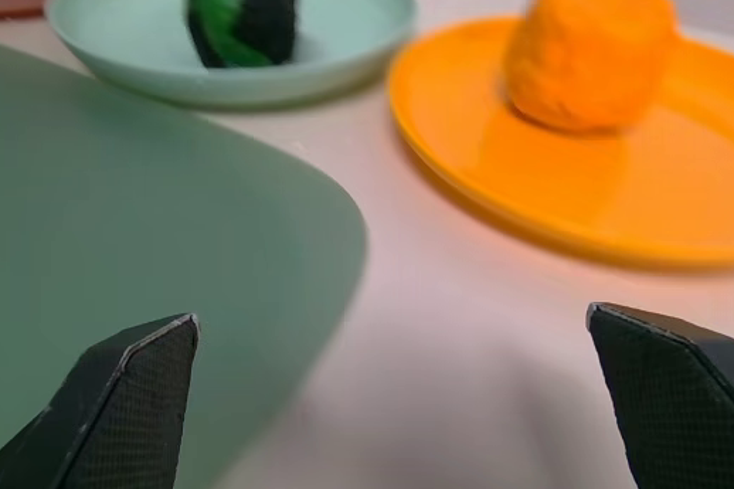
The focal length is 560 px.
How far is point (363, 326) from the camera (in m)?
0.174
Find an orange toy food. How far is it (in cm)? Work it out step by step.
Location: (591, 47)
Endpoints: (521, 24), (661, 77)
Apparent size = √((661 − 521)² + (77 − 24)²) = 150 px
Actual size ≈ 6.5 cm
Depth = focal length × actual size / apparent size = 560 × 6.5 / 150 = 24.3 cm
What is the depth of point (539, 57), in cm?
22.9
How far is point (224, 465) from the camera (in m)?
0.139
